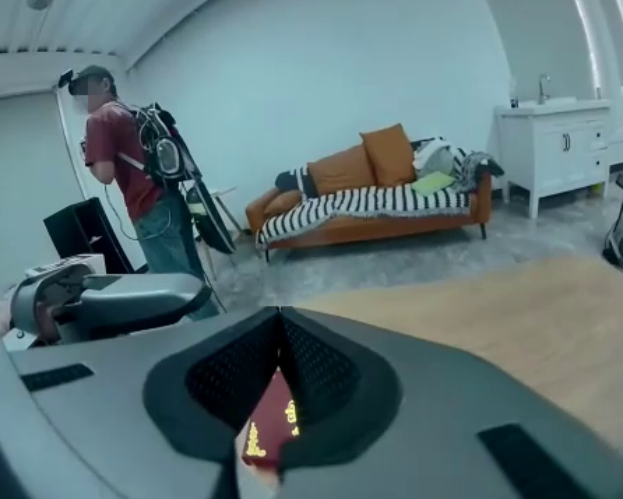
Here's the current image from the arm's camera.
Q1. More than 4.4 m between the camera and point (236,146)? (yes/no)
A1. no

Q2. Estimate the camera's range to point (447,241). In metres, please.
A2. roughly 1.39 m

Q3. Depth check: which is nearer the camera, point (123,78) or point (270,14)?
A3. point (270,14)

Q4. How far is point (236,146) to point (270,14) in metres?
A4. roughly 1.41 m

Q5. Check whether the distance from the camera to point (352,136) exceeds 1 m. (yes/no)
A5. yes

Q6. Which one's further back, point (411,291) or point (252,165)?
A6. point (252,165)

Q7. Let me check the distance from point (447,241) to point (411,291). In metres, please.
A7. roughly 1.09 m

